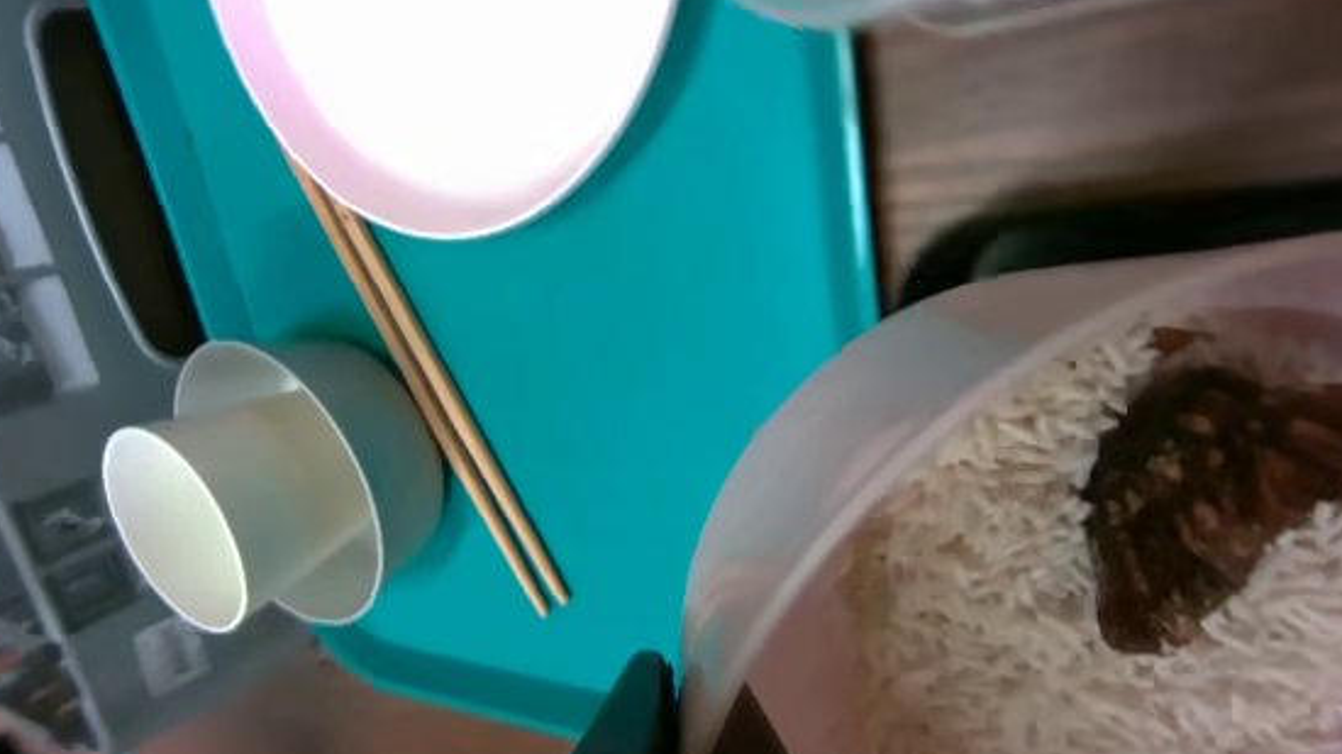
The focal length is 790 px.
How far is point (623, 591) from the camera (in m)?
0.301
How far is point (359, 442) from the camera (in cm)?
27.9
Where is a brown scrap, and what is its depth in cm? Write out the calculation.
Position in the image: (1235, 469)
Edges: (1142, 389), (1276, 538)
Size in pixels = √((1276 − 1142)² + (538 − 389)²) = 200 px
Real size ≈ 3.0 cm
Distance from the camera = focal length × real size / size in pixels = 790 × 3.0 / 200 = 11.8 cm
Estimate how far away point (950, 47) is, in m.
0.189
